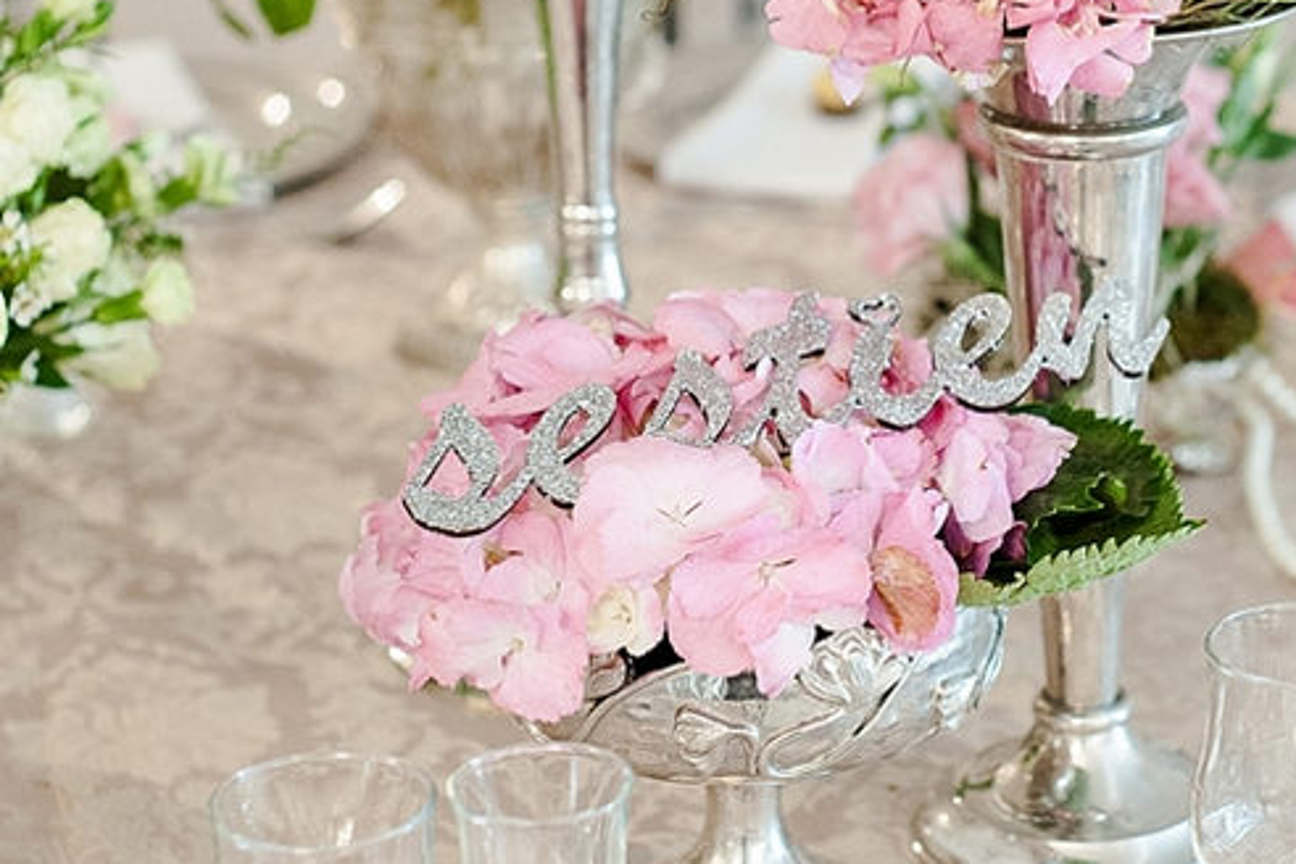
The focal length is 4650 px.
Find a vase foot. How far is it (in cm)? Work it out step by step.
Location: (1068, 817)
Opposite edges: (915, 833), (1186, 807)
Size in the image = sqrt((1186 - 915)^2 + (833 - 807)^2) = 272 px
True size: about 9.4 cm
Distance = focal length * true size / size in the image = 4650 * 9.4 / 272 = 160.7 cm
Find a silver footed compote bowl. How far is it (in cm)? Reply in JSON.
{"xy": [746, 841], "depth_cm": 154.4}
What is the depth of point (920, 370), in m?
1.522
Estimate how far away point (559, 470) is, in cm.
145.0
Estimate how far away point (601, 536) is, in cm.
143.4
